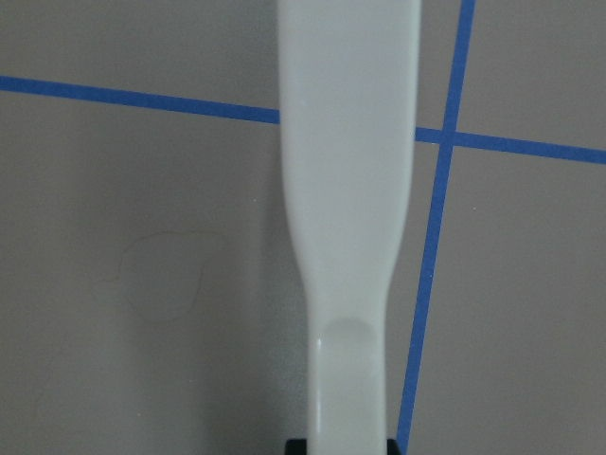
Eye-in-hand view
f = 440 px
What's the depth to point (223, 221)? Use centimetres. Reply in plain English.

The depth is 32.4 cm.

Point (239, 318): less than 80 cm from camera?

Yes

Measure the straight-line distance from point (239, 318) to point (223, 221). Use centimetres. Reply in plain English.

Close to 7.5 cm.

What depth would a depth sensor at the camera report for point (504, 289)? Use centimetres. Reply in plain English.

Point (504, 289) sits about 33.3 cm away.

